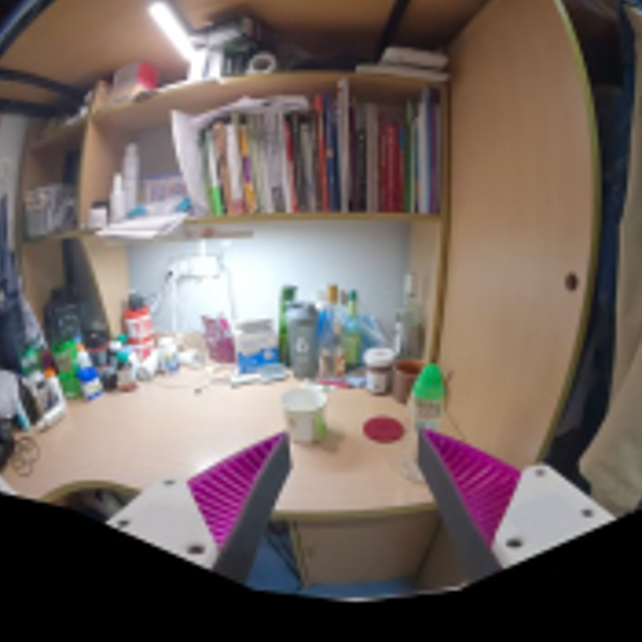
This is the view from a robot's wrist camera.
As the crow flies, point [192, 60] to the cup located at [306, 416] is 904 mm.
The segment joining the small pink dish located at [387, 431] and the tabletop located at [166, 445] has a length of 498 mm.
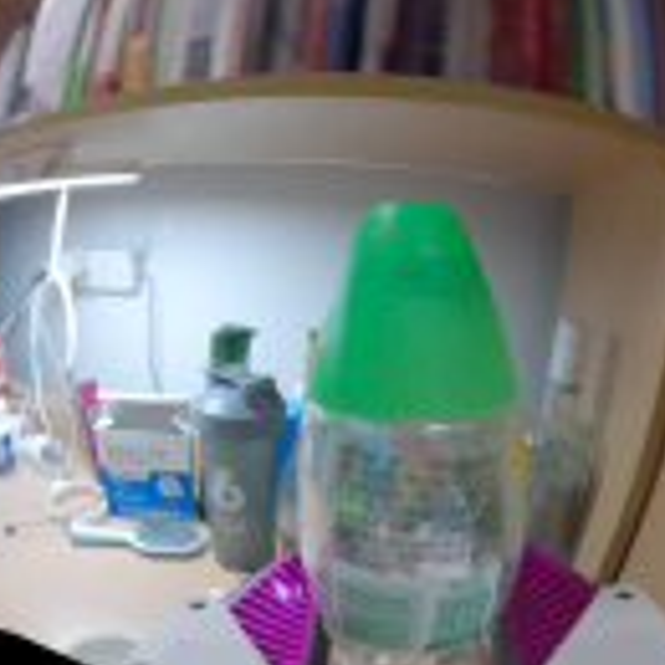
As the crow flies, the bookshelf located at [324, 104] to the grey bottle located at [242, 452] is 307 mm.
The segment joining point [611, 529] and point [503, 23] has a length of 433 mm.
